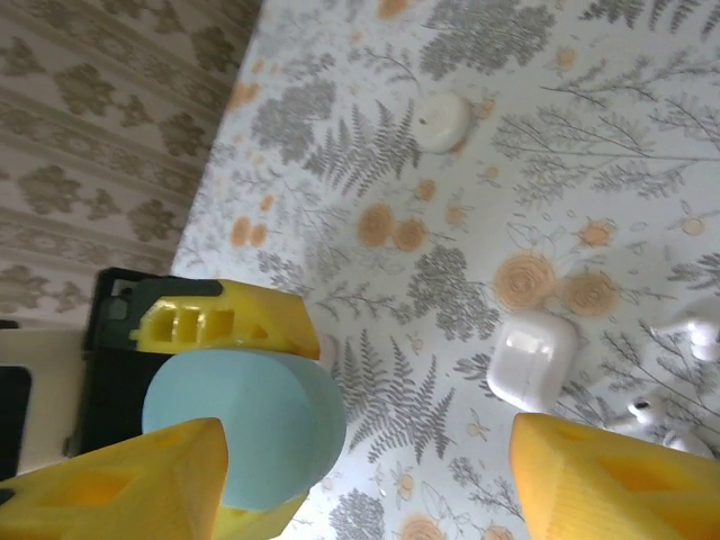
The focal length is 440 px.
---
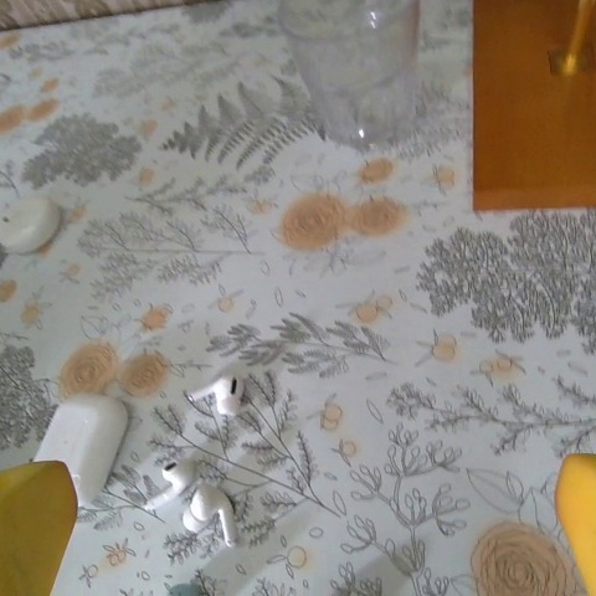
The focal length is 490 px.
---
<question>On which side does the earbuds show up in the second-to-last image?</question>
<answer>right</answer>
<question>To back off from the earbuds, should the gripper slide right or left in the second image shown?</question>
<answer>right</answer>
